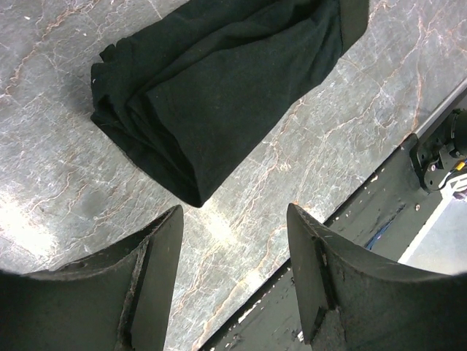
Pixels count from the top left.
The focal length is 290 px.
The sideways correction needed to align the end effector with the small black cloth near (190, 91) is 2.9 cm to the left.
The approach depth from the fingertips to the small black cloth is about 8.4 cm.
